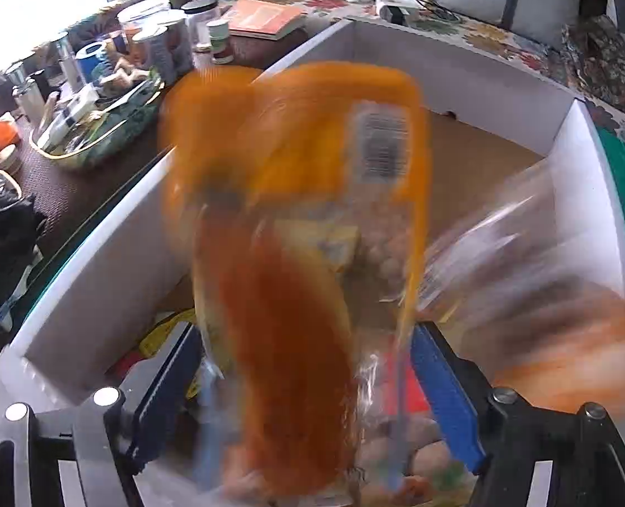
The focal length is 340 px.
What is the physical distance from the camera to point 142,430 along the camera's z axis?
6.3 centimetres

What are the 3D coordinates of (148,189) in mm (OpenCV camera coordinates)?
(-95, -36, 180)

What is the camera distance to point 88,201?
397mm

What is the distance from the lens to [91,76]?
0.52 meters

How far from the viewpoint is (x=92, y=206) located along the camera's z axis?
39.5 cm

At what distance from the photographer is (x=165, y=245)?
21.4 cm

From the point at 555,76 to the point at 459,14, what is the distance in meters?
0.45

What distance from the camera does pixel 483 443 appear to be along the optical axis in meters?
0.06

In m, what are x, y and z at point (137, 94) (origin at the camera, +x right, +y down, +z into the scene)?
(-0.265, -0.238, 0.431)

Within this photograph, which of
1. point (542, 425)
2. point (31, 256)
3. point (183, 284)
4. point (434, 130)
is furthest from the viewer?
point (434, 130)

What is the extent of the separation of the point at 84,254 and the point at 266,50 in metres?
0.67

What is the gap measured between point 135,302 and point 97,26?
3.462 feet

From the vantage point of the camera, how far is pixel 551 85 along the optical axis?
0.927 feet

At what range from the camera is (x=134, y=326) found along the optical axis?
0.681 ft

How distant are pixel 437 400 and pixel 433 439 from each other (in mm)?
113

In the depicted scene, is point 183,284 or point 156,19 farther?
point 156,19

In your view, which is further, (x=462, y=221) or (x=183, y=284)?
(x=462, y=221)

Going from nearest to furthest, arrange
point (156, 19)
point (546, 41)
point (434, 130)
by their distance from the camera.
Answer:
point (434, 130), point (156, 19), point (546, 41)

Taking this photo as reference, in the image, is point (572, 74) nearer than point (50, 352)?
No

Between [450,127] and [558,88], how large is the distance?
0.490 ft

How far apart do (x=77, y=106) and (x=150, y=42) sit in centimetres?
18.6

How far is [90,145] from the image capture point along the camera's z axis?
1.213 ft

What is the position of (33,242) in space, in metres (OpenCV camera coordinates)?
(-0.305, -0.007, 0.285)
